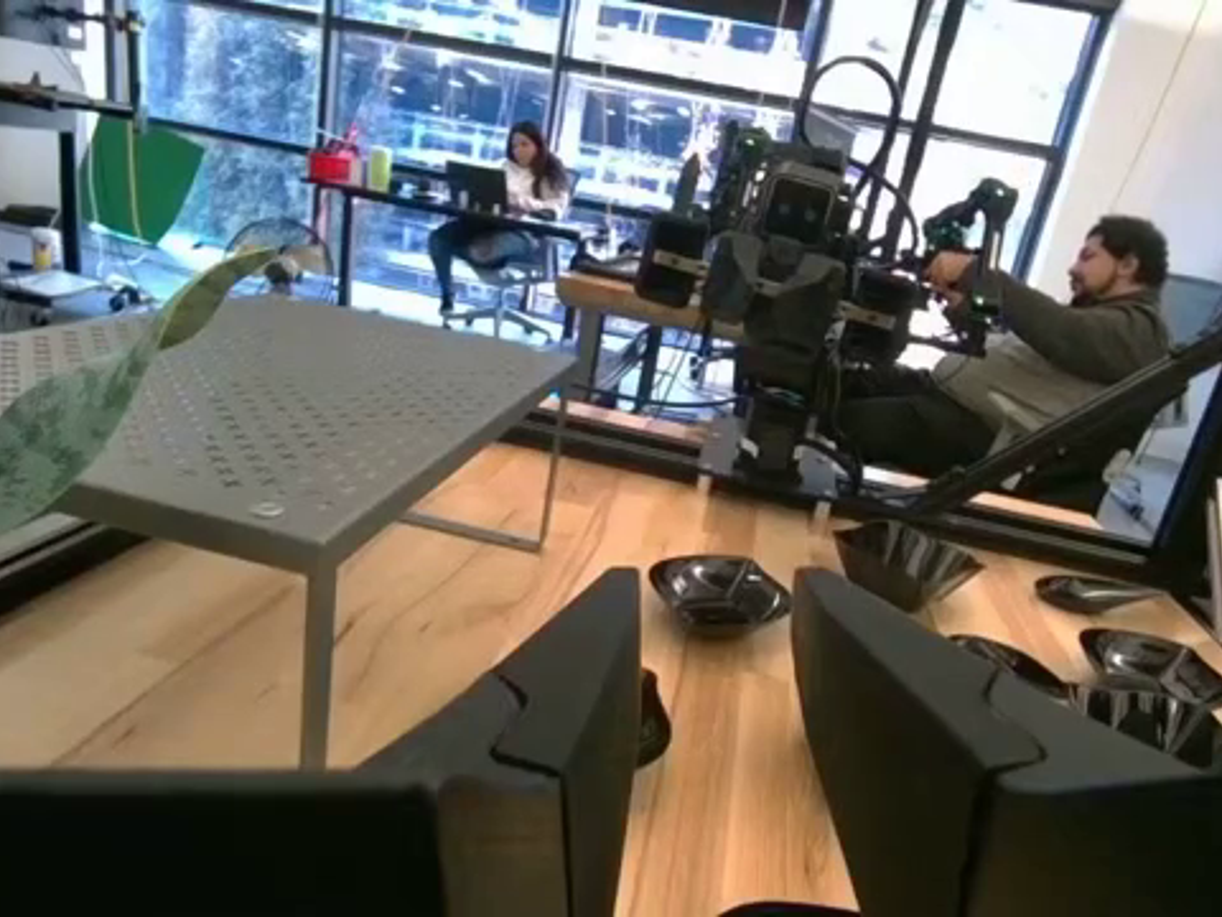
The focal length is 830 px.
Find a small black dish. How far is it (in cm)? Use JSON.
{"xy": [905, 564], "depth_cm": 62.6}
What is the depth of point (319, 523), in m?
0.245
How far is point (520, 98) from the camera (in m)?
4.202
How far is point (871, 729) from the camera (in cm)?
8.0
